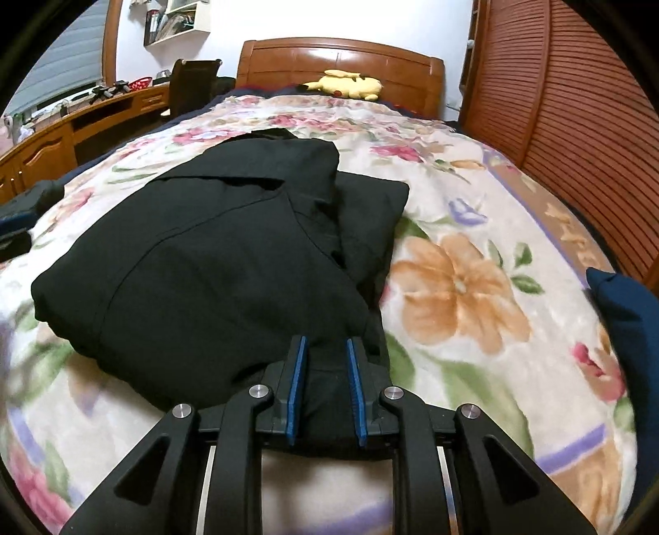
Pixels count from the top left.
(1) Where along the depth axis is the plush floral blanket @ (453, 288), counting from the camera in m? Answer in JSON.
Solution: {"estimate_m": 0.207}
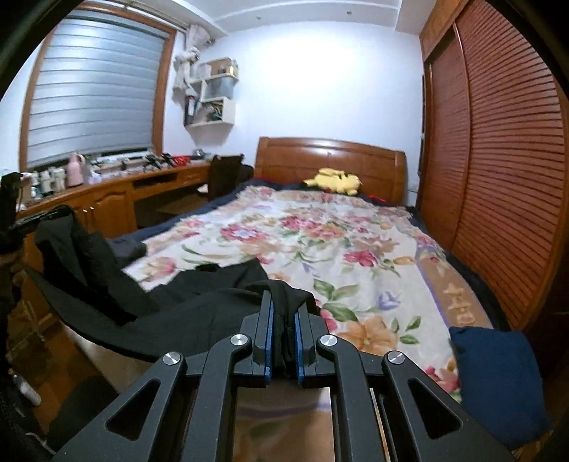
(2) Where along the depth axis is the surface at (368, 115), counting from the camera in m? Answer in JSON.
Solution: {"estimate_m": 1.709}
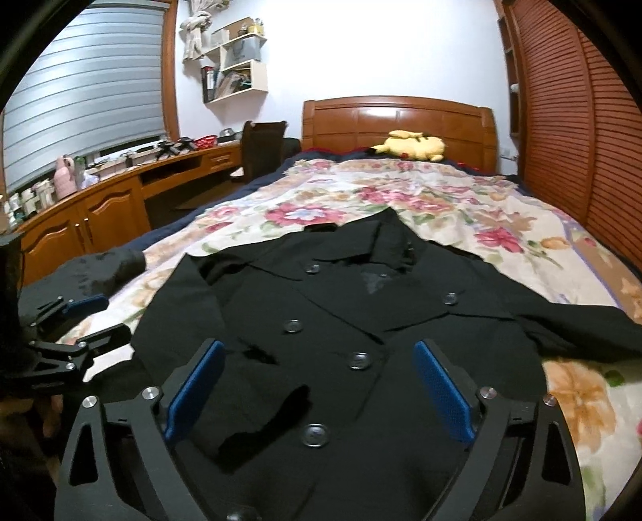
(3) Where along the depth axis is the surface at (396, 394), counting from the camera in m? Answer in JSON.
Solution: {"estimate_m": 0.171}
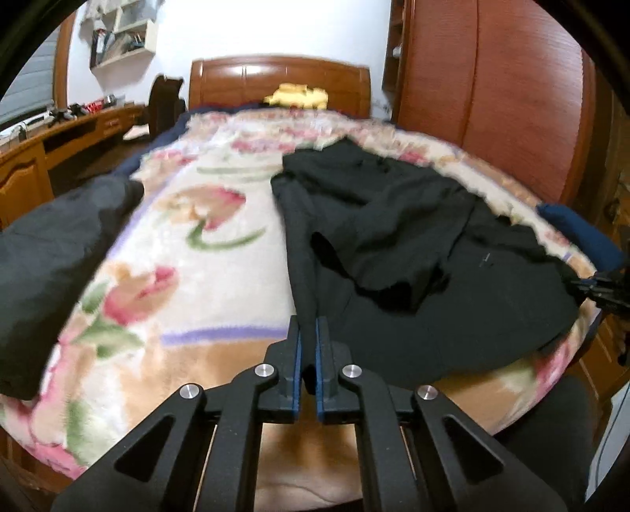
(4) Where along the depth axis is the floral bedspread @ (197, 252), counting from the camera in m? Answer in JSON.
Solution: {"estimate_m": 0.242}
